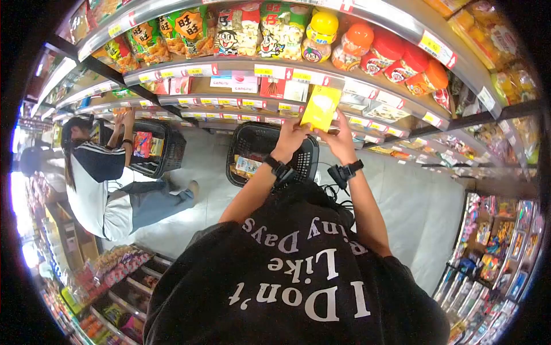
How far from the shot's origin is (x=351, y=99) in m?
0.608

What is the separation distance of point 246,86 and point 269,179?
373 millimetres

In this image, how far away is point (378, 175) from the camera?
5.157 feet

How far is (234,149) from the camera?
3.423 feet

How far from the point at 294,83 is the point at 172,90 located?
1.607 ft

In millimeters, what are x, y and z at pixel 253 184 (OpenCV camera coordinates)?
(-66, 18, 393)

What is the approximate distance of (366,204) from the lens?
0.394 meters

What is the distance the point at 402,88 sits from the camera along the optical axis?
0.379 m

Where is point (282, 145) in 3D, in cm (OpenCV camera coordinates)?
(0.0, -7.7, 45.0)

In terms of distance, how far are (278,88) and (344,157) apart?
33.6cm

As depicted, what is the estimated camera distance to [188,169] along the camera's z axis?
1460 millimetres

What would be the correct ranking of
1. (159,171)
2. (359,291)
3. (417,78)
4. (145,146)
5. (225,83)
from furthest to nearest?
(159,171) > (145,146) > (225,83) > (417,78) > (359,291)

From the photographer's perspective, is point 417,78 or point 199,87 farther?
point 199,87

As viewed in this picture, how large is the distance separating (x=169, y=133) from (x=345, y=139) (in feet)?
3.910

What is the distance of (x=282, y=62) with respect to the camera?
0.362 meters

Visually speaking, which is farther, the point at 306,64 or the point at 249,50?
the point at 306,64

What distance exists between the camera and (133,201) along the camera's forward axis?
747mm

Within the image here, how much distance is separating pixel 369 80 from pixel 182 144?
4.918 feet

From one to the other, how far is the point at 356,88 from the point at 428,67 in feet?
0.708

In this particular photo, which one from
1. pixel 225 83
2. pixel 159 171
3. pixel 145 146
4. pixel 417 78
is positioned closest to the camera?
pixel 417 78

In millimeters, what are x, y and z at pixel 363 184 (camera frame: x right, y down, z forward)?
(202, 21, 410)

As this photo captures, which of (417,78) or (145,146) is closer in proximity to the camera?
(417,78)

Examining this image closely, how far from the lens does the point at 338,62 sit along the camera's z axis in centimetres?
33.9
